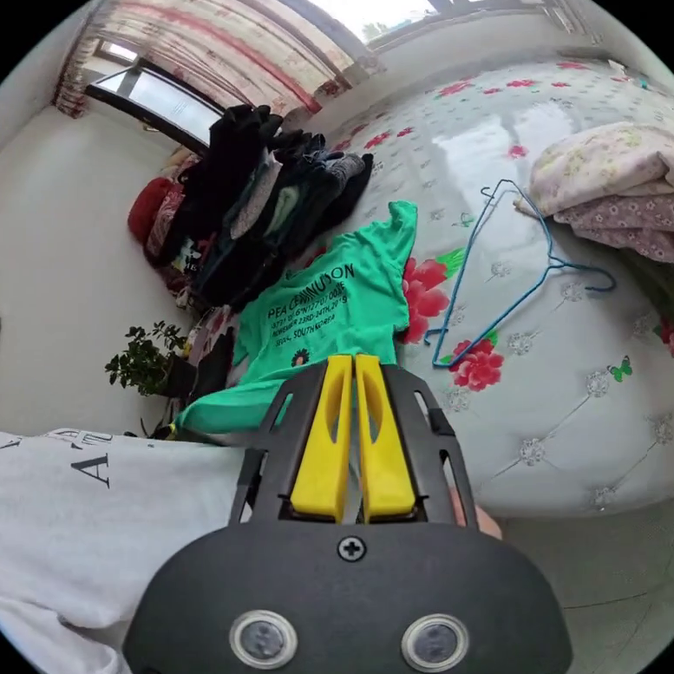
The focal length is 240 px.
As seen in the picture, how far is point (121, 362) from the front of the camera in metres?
0.946

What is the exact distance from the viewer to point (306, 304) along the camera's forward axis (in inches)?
27.14

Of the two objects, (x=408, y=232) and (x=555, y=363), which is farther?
(x=408, y=232)

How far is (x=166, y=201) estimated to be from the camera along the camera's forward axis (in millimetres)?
1169

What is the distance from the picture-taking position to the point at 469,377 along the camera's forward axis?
31.8 centimetres

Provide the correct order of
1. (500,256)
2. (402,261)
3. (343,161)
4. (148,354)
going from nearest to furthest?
(500,256), (402,261), (343,161), (148,354)

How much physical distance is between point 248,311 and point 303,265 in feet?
0.891

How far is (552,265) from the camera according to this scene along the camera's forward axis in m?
0.285

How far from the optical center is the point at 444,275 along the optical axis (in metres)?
0.423

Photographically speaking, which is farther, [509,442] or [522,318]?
[522,318]

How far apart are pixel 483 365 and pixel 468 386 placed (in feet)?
0.121

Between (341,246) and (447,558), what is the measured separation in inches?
28.14

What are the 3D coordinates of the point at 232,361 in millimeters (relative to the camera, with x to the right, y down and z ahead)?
(-416, 90, 915)

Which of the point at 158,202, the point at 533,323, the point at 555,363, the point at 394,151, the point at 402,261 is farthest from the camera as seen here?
the point at 158,202

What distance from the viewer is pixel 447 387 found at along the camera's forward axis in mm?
334

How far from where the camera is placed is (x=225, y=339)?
0.980 meters

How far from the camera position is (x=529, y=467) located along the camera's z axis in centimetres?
21.2

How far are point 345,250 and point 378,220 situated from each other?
12.8cm

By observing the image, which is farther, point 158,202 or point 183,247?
point 158,202

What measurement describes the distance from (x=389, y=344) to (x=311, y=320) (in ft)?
0.930

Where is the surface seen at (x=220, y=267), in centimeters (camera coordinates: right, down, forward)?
(-44.7, -27.4, 87.0)

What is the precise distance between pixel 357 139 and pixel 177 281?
4.941ft

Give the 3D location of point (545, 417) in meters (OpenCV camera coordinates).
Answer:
(0.258, 0.093, 0.225)
